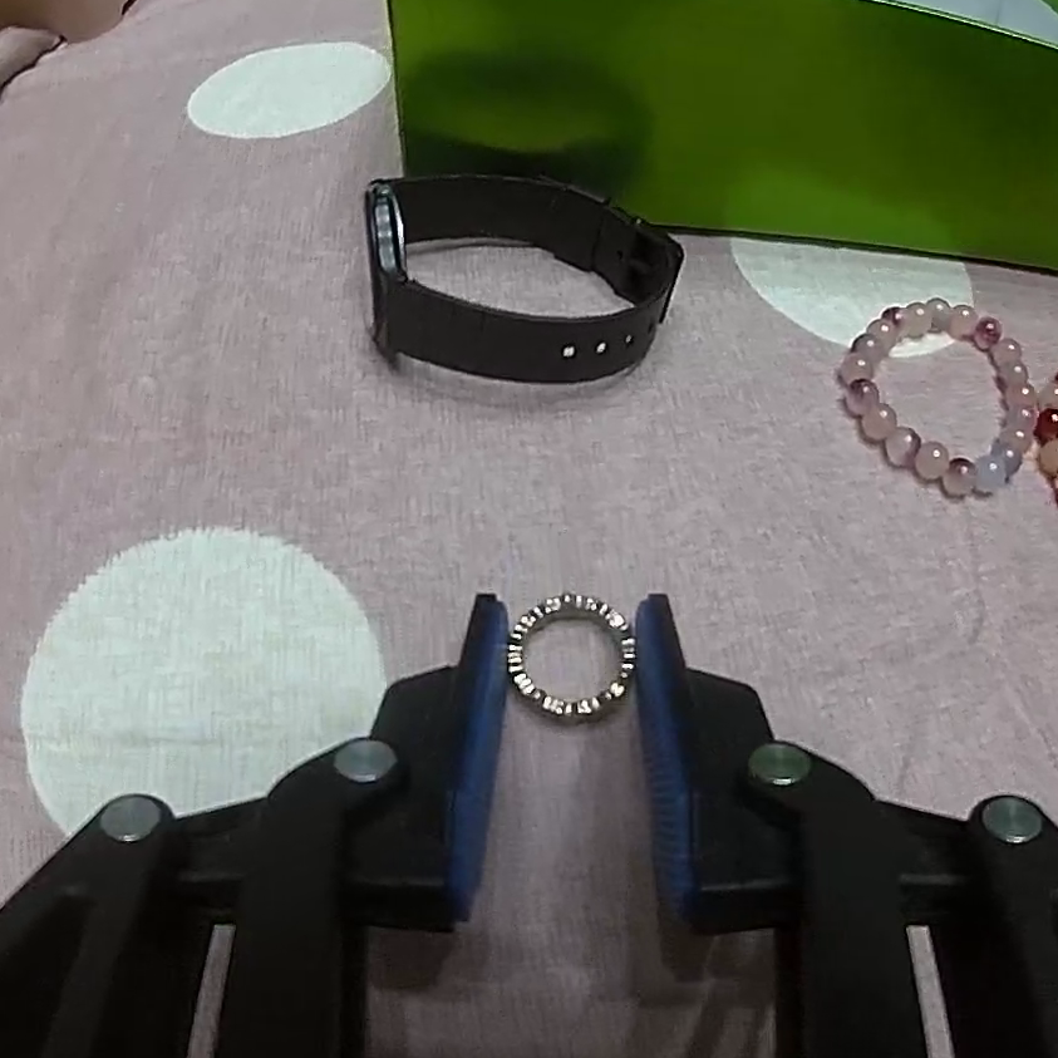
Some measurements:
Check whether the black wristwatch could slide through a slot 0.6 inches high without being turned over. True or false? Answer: false
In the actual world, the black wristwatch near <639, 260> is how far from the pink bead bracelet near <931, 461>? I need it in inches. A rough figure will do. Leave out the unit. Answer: 3
